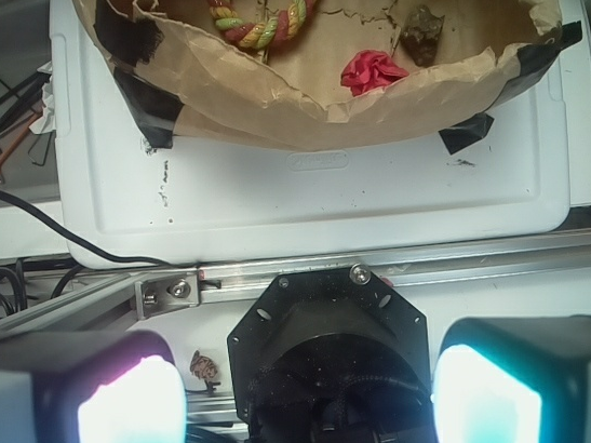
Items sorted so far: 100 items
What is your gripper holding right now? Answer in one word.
Nothing

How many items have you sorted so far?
100 items

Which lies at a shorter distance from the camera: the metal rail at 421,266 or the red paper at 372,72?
the red paper

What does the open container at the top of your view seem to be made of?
Brown paper or cardboard

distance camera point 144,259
30.2 cm

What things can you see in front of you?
I can see a brown paper container with a colourful braided ring, a crumpled red item and a brown lump in it, a white plastic lid, metal rails, black cables and a small brown scrap.

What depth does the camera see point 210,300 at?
30.1 cm

